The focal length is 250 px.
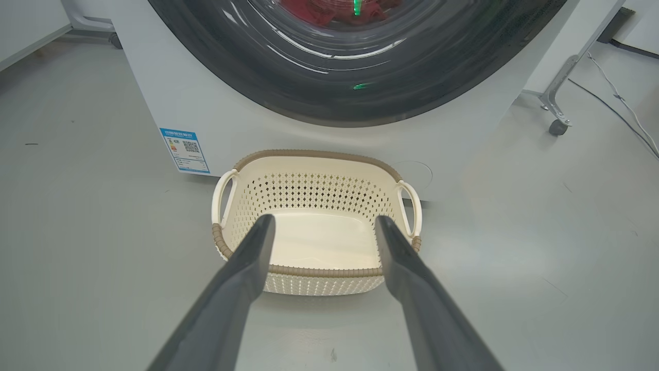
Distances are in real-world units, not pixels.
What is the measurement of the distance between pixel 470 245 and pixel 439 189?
5.44 inches

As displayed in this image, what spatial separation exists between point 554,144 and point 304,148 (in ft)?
3.12

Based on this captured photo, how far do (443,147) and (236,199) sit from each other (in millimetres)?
360

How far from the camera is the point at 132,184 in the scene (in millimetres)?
525

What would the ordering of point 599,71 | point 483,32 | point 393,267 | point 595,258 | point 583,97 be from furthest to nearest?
point 599,71, point 583,97, point 595,258, point 483,32, point 393,267

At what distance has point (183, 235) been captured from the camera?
1.533ft

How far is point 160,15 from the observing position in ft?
0.93

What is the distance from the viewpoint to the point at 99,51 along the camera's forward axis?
2.822ft

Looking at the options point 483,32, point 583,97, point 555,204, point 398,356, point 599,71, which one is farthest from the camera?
point 599,71

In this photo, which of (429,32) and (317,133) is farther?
(317,133)

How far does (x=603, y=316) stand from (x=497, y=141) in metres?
0.55

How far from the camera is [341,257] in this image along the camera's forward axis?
473 mm

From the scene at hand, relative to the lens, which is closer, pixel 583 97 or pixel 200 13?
pixel 200 13

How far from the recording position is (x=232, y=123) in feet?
1.40

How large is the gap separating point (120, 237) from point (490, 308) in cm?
68.9

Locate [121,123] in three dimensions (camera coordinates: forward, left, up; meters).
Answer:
(0.641, 0.551, 0.198)

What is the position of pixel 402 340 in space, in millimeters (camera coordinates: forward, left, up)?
(399, -115, -227)

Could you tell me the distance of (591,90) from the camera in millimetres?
1302

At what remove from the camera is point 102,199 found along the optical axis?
491 millimetres

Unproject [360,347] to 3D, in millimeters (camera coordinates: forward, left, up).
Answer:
(385, -46, -230)

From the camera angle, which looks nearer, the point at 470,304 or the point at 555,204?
the point at 470,304

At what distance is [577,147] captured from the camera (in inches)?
34.85

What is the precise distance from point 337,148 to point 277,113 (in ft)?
0.39
